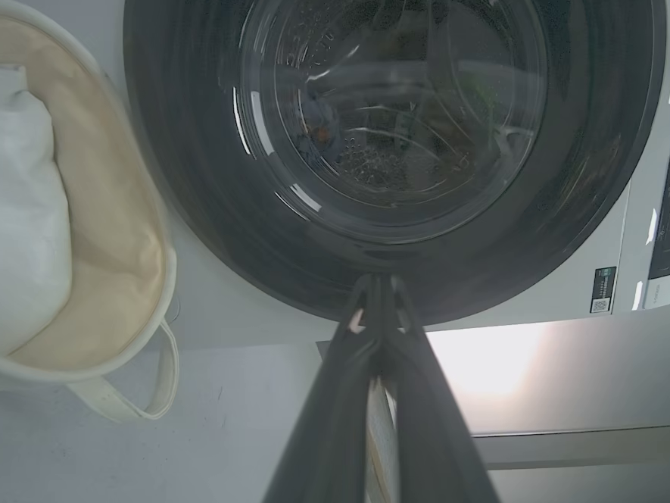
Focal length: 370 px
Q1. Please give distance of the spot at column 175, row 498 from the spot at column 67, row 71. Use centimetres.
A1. approximately 70 centimetres

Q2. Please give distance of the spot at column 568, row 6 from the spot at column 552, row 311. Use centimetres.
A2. approximately 31 centimetres

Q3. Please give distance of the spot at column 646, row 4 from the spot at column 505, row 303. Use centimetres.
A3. approximately 30 centimetres

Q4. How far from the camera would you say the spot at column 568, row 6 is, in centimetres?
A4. approximately 28 centimetres

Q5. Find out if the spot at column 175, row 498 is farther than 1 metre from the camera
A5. nope

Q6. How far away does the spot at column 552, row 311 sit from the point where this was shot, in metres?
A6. approximately 0.40 metres

